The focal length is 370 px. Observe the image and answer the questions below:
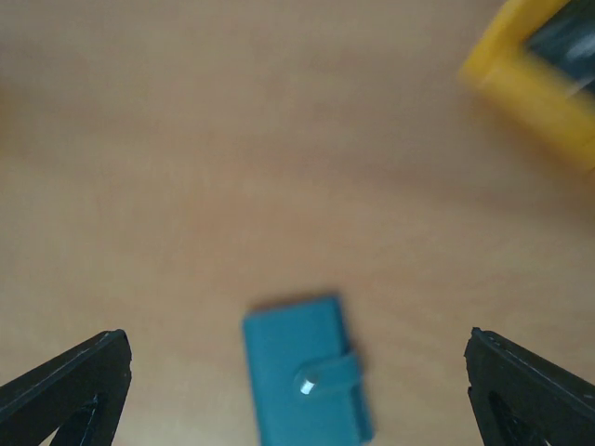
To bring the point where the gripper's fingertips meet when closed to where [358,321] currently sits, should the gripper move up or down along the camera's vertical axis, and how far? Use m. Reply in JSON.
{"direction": "down", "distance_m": 0.043}

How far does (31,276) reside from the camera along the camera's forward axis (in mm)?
341

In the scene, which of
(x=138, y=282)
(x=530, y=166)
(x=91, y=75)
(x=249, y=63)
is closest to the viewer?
(x=530, y=166)

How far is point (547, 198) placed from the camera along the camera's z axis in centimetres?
27.4

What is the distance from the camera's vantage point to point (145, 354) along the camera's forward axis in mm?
302

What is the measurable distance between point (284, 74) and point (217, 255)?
17.9 cm

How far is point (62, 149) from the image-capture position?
37.1 cm

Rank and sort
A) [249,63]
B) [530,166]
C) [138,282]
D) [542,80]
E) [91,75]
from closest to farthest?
[542,80] → [530,166] → [138,282] → [249,63] → [91,75]

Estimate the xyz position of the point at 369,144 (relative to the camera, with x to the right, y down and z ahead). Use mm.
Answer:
(64, -65, 312)

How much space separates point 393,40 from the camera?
33.2 centimetres

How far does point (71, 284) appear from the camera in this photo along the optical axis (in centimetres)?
33.1

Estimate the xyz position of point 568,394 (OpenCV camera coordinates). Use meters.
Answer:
(0.046, 0.029, 0.060)

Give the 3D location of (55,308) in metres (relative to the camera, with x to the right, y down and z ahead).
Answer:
(-0.217, 0.080, 0.328)

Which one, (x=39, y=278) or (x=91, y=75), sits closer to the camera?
(x=39, y=278)

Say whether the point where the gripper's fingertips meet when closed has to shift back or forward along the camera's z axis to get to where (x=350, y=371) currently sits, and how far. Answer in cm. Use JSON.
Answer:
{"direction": "forward", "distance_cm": 15.9}

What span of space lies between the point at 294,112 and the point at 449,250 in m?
0.178

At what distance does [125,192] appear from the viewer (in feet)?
1.129

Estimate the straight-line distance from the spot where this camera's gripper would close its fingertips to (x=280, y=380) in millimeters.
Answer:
183

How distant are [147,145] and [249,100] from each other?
10.8cm

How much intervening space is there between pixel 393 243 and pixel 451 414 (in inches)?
4.96

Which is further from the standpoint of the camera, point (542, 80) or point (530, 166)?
point (530, 166)

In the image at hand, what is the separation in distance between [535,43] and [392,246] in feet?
0.663

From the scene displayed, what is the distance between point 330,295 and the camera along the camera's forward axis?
28.6 cm

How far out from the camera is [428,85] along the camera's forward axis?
31.5 cm

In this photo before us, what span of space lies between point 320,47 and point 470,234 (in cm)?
21.7

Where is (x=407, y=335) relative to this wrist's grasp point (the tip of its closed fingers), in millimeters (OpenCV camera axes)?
(83, 52, 174)

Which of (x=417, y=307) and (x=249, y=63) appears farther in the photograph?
(x=249, y=63)
